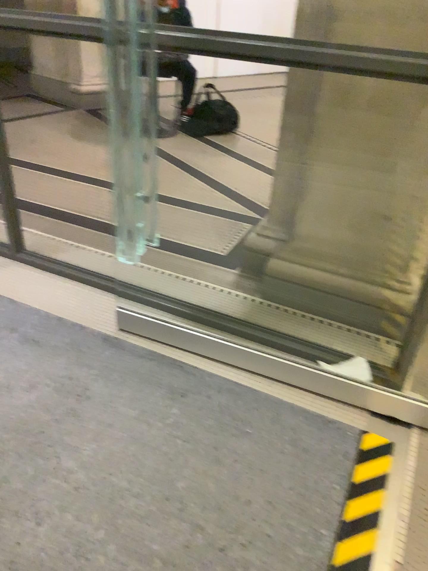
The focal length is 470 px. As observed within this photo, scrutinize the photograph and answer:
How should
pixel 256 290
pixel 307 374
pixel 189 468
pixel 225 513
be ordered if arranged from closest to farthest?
pixel 225 513 → pixel 189 468 → pixel 307 374 → pixel 256 290

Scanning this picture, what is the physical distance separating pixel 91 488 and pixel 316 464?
2.36ft

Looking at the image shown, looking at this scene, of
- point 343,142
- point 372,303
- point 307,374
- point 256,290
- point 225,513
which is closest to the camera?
point 225,513

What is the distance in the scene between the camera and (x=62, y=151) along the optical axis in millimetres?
4059

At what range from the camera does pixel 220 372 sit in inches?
74.6

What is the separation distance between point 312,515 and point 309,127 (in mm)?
1451

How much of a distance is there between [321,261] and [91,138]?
3.03 metres

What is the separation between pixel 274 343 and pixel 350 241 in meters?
0.58

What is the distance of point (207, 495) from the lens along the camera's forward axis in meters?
1.44

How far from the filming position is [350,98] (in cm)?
184

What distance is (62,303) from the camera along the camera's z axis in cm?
220

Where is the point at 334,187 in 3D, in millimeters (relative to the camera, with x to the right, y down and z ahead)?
(524, -397, 2041)

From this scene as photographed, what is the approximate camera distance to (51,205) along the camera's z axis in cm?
316

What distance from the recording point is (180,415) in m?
1.69

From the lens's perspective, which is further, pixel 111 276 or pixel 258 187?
pixel 258 187

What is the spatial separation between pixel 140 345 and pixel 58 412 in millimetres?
444

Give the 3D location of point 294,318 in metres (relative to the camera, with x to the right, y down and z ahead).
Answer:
(0.39, 0.19, 2.25)

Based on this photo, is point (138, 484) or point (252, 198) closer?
point (138, 484)

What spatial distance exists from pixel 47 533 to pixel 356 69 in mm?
1603

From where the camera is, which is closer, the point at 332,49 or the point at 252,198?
the point at 332,49

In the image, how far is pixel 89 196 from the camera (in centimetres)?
333

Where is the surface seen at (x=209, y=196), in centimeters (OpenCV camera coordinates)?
(-3, -60, 343)

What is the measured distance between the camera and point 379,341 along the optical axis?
215cm
